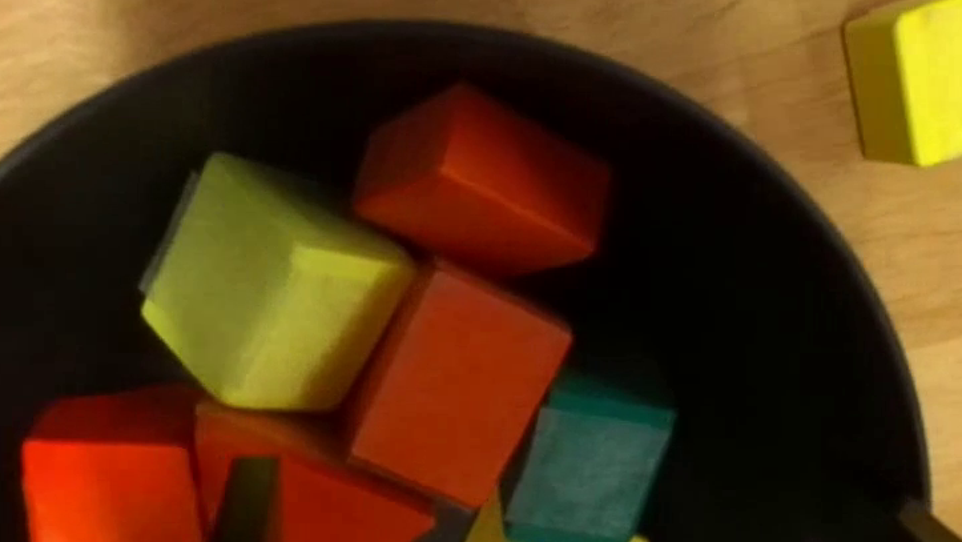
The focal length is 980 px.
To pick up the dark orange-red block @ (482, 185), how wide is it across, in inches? 1.0 inches
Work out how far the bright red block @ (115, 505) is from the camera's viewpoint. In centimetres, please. 15.8 centimetres
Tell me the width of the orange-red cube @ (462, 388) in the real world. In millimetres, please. 29 millimetres
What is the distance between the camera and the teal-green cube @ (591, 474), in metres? 0.175 metres
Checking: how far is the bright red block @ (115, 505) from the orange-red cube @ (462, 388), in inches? 2.4 inches
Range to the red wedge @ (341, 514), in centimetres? 16.6 centimetres
